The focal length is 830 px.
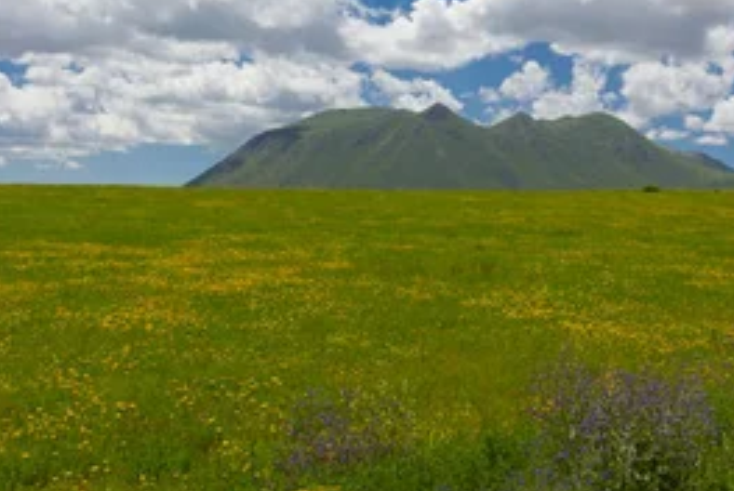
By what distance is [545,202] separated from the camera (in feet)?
242

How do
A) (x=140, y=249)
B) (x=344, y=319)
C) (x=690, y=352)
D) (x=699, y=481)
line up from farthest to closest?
(x=140, y=249), (x=344, y=319), (x=690, y=352), (x=699, y=481)

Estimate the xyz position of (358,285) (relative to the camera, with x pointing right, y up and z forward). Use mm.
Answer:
(-161, -1424, 31279)

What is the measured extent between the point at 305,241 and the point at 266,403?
91.0ft

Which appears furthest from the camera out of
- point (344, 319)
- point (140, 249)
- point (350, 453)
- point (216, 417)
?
point (140, 249)

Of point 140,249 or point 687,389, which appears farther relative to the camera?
point 140,249

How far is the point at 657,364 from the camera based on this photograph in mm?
19252

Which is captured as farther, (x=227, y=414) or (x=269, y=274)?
(x=269, y=274)

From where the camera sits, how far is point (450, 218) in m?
57.8

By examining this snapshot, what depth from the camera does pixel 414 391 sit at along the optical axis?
1793 centimetres

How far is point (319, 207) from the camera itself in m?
65.8

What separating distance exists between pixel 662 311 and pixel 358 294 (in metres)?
10.3

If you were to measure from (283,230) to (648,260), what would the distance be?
2243cm

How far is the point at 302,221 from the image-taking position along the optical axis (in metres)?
56.2

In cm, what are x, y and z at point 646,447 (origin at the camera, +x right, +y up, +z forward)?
(365, -260, 1072)

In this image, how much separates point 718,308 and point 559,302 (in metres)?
5.15

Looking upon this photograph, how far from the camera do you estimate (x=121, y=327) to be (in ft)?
80.8

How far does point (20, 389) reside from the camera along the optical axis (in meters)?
18.9

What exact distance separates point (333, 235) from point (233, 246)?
6.75 m

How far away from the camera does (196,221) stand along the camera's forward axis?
54.9m

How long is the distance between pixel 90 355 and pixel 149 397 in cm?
407

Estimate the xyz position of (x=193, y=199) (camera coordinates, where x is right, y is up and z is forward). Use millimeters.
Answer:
(-14042, 4053, 71524)

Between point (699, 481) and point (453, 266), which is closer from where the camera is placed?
point (699, 481)
